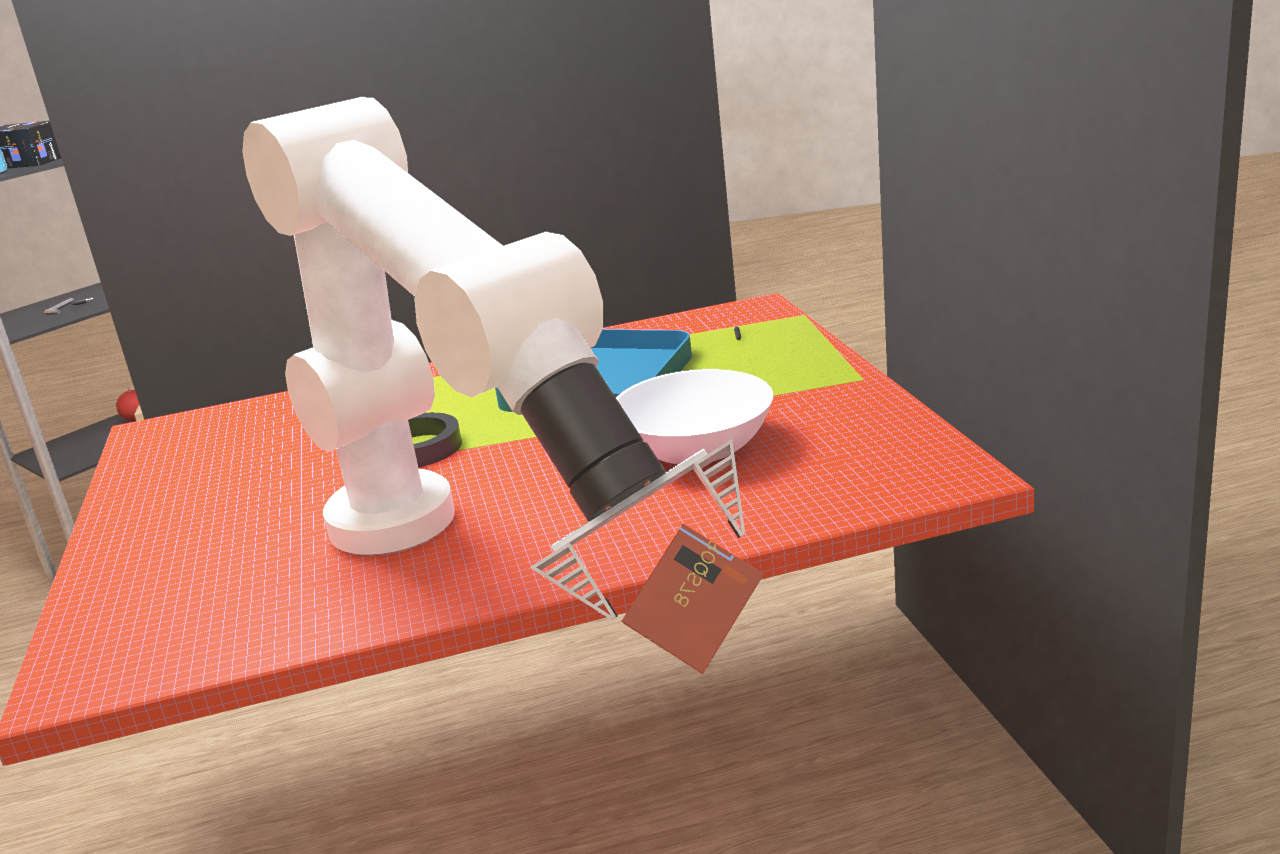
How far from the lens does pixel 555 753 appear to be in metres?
1.830

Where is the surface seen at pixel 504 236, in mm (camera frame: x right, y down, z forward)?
(-215, -302, 1909)

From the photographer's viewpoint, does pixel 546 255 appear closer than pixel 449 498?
Yes

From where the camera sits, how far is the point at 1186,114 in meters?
1.102

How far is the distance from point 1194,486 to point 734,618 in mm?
602

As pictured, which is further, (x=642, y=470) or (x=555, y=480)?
(x=555, y=480)

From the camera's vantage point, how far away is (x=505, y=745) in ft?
6.106

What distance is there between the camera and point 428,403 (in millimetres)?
1201

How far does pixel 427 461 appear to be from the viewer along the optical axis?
1.378 metres

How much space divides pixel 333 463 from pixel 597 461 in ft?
2.089

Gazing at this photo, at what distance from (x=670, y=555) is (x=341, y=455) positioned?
17.94 inches

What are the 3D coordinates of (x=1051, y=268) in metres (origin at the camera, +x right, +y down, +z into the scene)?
(0.471, -0.181, 1.376)

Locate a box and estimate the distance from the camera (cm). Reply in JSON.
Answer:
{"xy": [692, 598], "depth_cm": 86.7}

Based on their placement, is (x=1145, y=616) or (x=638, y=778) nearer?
(x=1145, y=616)

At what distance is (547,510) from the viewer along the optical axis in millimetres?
1244

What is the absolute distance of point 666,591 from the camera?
2.850 ft

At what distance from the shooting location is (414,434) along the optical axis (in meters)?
1.458

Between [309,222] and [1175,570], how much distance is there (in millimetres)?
939
